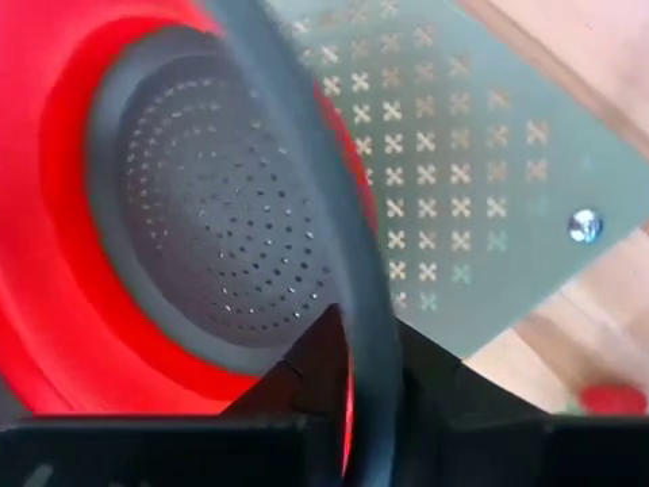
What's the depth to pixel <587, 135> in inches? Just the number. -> 4.9
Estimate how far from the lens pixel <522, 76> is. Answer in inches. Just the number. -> 5.1
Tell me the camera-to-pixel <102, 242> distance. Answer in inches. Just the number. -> 7.1
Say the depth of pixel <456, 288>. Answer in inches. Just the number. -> 5.9
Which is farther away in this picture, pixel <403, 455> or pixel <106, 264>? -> pixel <106, 264>
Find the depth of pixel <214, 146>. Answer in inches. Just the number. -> 5.8
